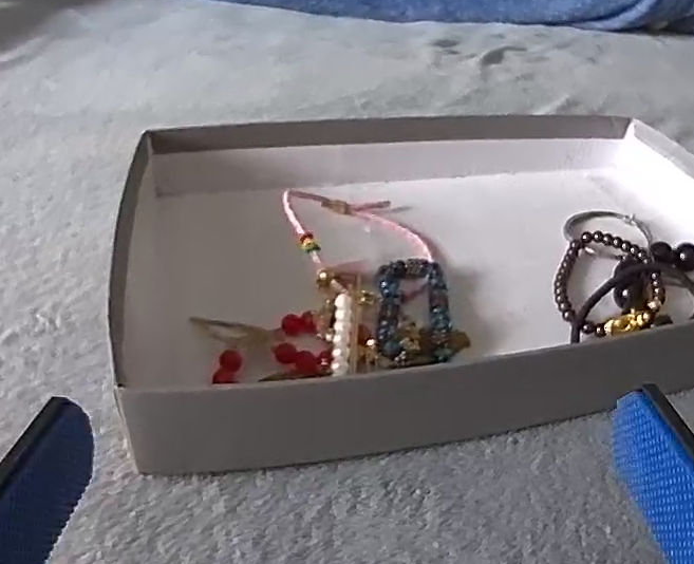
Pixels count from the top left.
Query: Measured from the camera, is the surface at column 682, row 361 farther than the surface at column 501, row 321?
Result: No
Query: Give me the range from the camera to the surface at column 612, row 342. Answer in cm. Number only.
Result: 18.8
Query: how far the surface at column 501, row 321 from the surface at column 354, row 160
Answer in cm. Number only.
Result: 13.1
